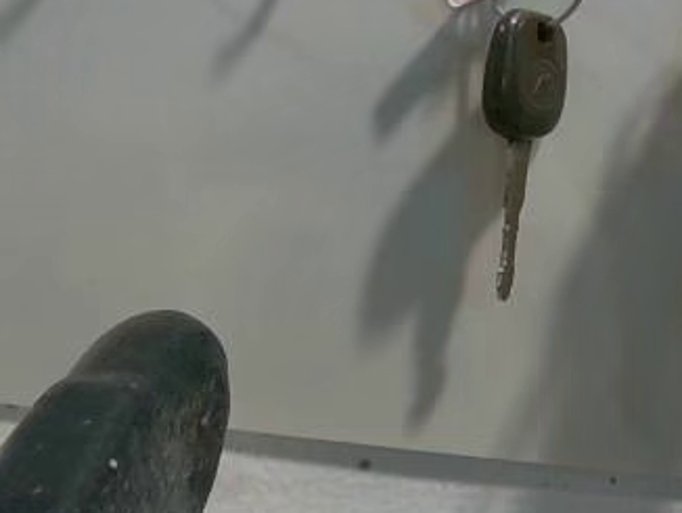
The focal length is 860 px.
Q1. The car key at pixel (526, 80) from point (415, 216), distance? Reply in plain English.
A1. The car key at pixel (526, 80) and point (415, 216) sit about 5.4 cm from each other.

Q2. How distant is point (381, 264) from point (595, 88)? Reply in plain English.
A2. distance from point (595, 88) to point (381, 264) is roughly 8.0 cm

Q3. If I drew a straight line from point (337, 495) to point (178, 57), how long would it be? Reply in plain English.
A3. A string stretched from point (337, 495) to point (178, 57) would measure 14.6 cm.

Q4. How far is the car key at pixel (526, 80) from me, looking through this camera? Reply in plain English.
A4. The estimated depth of the car key at pixel (526, 80) from the camera is 21.8 cm.

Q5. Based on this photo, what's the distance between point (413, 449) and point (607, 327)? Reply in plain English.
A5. Straight-line distance, point (413, 449) to point (607, 327): 7.3 cm.

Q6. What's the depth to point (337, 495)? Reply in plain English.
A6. Point (337, 495) has a depth from the camera of 28.0 cm.

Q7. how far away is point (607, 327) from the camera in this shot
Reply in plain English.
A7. The camera depth at point (607, 327) is 25.6 cm.

